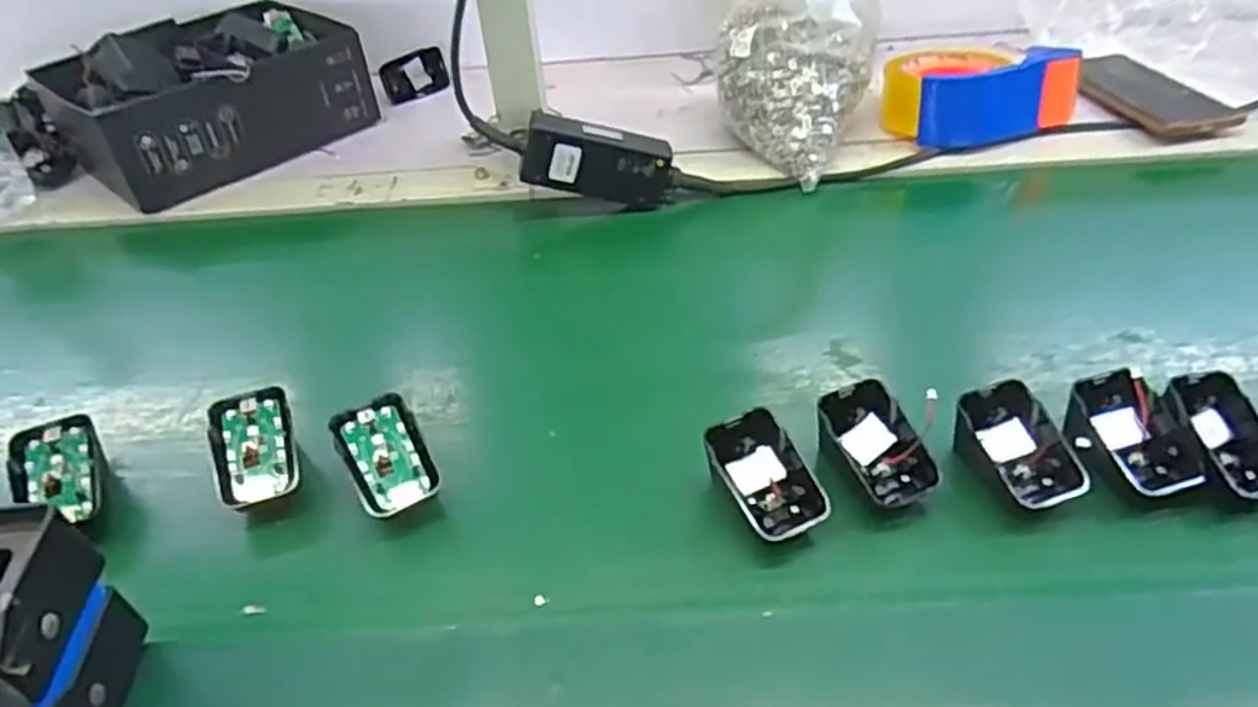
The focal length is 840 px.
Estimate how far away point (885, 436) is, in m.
0.43
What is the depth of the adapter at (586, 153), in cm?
65.2
